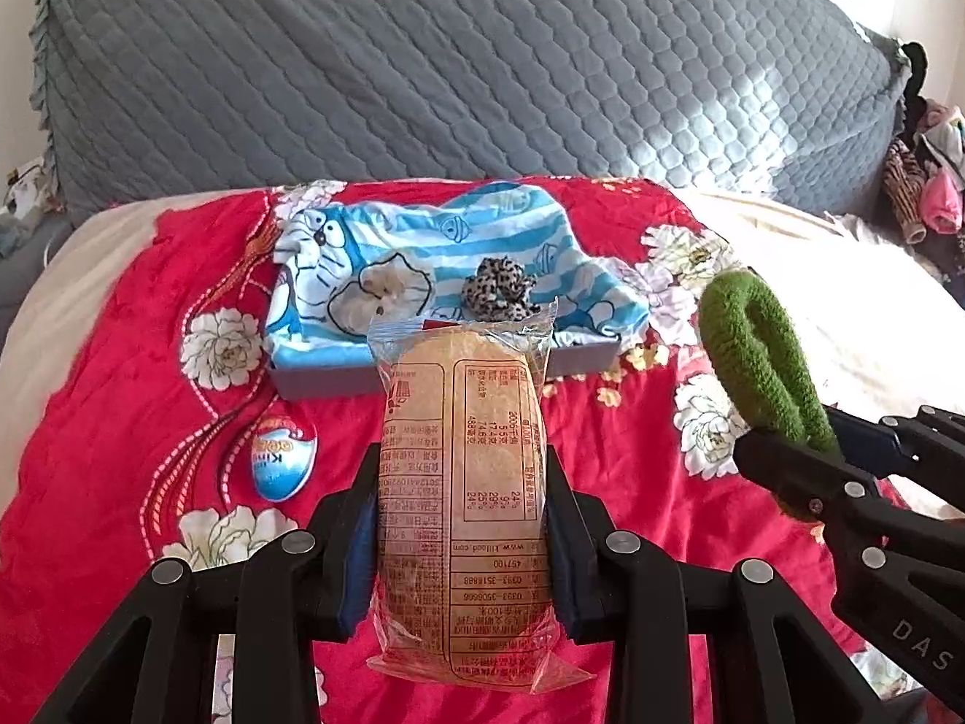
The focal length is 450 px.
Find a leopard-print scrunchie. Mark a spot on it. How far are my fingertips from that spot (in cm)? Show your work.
Where the fingertips would meet: pixel (465, 456), depth ≈ 13.1 cm
Leopard-print scrunchie: pixel (499, 296), depth ≈ 41.1 cm
Forward = object depth - fingertip depth = 41.1 - 13.1 = 28.0 cm
Right of the fingertips ≈ 3.1 cm
Down from the fingertips ≈ -7.4 cm
Distance = sqrt(forward^2 + right^2 + down^2) = sqrt(28.0^2 + 3.1^2 + (-7.4)^2) = 29.1 cm
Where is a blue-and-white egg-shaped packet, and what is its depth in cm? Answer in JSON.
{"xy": [284, 460], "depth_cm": 28.3}
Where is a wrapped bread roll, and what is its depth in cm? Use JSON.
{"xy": [462, 497], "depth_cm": 9.3}
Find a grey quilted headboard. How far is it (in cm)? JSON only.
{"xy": [437, 44], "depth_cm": 58.4}
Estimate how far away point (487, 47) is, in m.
0.60
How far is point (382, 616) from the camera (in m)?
0.08
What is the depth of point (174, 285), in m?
0.42
